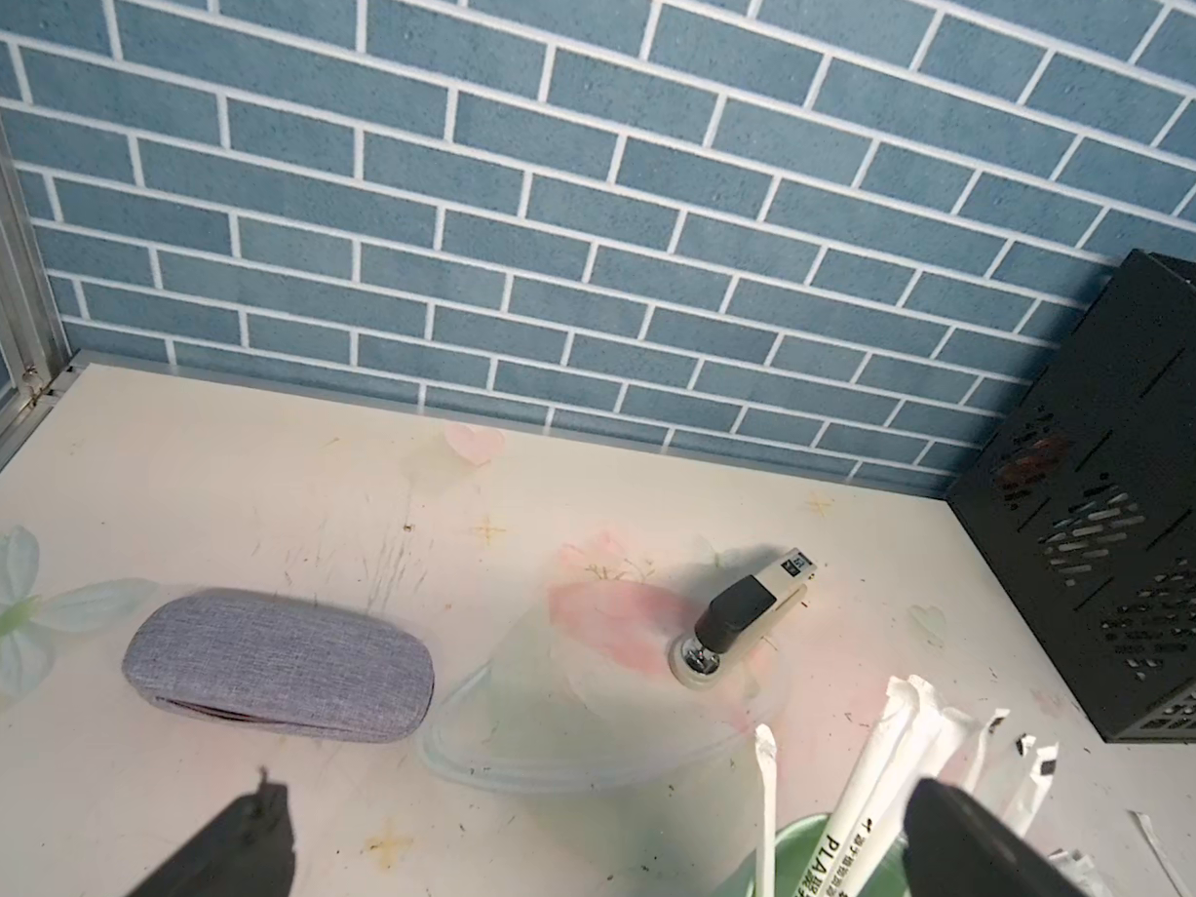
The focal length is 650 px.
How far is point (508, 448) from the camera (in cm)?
57.3
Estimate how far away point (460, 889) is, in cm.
33.6
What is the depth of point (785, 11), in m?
0.436
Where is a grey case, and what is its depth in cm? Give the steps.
Location: (261, 660)
Edges: (134, 638), (431, 690)
Size in the image = sqrt((431 - 134)^2 + (690 - 638)^2) = 302 px
True size: about 16.0 cm
Depth = focal length * true size / size in the image = 650 * 16.0 / 302 = 34.4 cm
